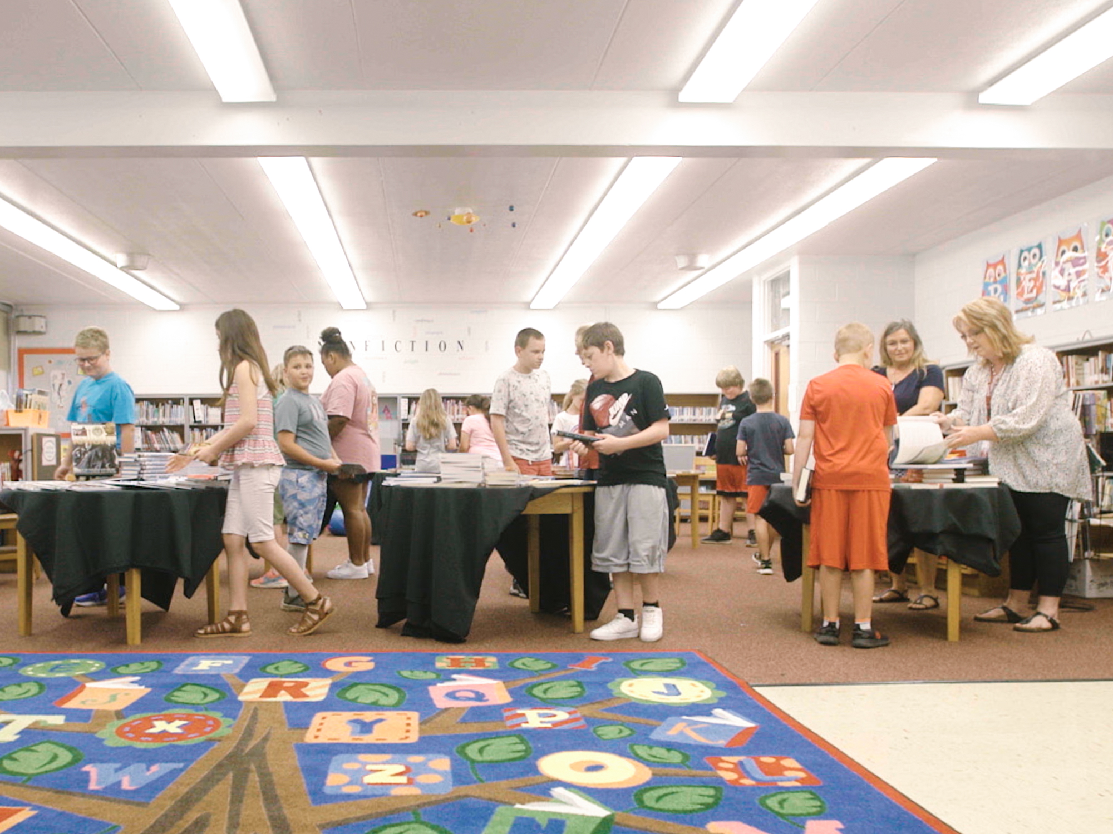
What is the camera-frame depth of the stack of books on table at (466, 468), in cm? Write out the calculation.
Edge pixels: (439, 469), (487, 470)
Physical size parallel to the image plane ≈ 21.5 cm
Size in pixels = √((487 - 439)² + (470 - 469)²) = 48 px
Focal length ≈ 920 px
Distance from the camera = focal length × physical size / size in pixels = 920 × 21.5 / 48 = 412.1 cm
